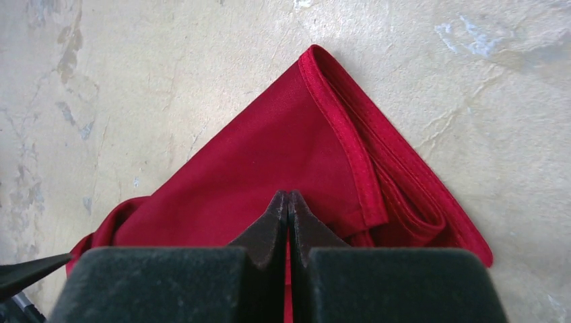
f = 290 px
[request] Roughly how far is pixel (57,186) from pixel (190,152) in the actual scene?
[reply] 21.1 cm
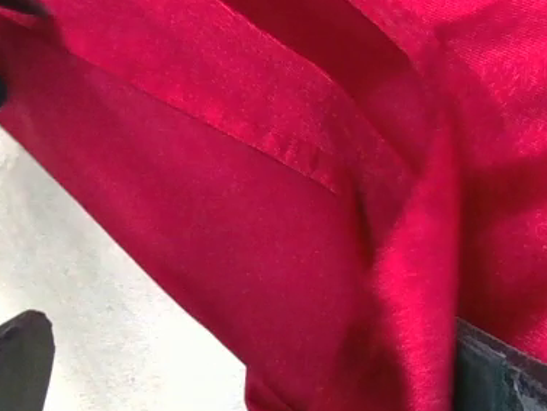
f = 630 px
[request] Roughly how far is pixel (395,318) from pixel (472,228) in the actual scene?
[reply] 3.7 cm
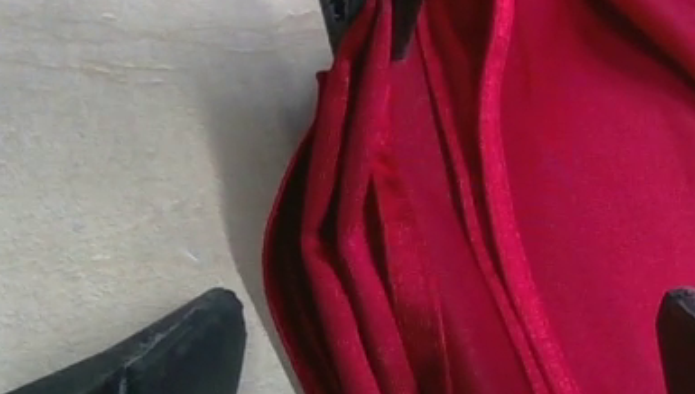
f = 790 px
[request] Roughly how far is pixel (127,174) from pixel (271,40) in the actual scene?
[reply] 5.1 cm
